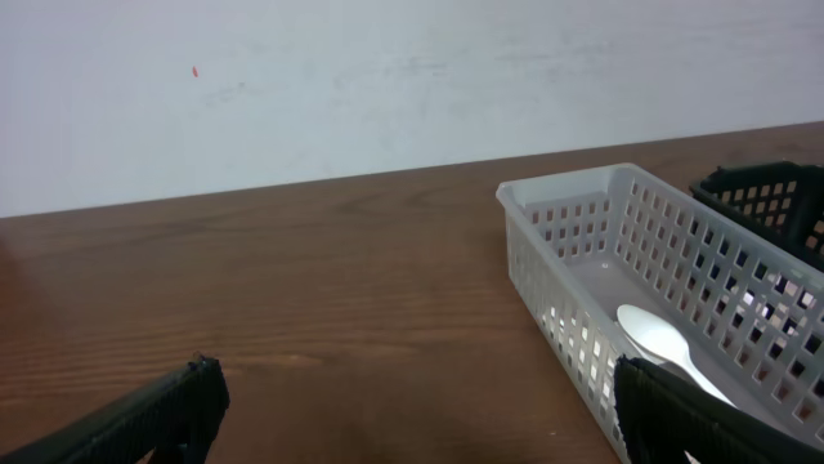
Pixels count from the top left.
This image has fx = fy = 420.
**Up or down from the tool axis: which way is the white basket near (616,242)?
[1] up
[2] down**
2

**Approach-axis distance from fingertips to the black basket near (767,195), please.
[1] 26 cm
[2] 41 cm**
1

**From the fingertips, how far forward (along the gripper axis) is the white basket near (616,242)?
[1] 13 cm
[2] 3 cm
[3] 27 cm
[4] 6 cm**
3

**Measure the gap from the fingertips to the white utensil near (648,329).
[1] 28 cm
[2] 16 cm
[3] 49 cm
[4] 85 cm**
1

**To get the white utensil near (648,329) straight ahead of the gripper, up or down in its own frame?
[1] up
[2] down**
2

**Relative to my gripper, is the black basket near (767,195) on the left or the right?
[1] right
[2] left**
1

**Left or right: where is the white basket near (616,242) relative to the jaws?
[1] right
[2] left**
1

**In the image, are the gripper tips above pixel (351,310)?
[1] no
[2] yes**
1

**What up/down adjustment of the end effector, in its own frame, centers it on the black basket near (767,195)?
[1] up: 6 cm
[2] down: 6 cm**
2

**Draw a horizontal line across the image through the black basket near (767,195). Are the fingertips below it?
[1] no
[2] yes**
2

